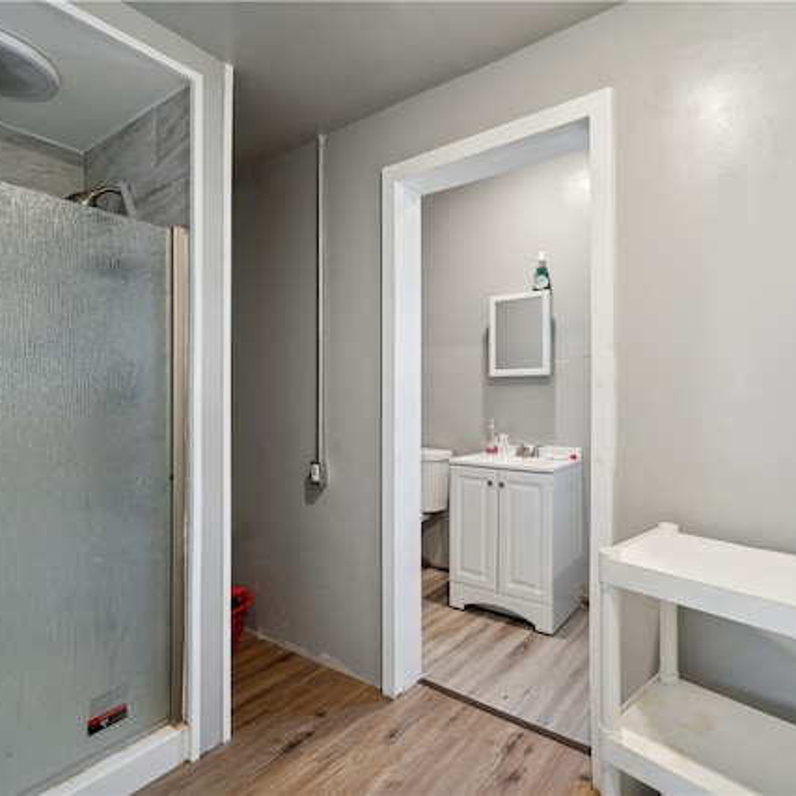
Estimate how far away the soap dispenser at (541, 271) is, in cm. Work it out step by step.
Opposite edges: (542, 251), (542, 290)
True size ≈ 22.0 cm
Size in pixels = 290 - 251 = 39 px
Focal length ≈ 490 px
Depth = focal length * true size / size in pixels = 490 * 22.0 / 39 = 276.4 cm
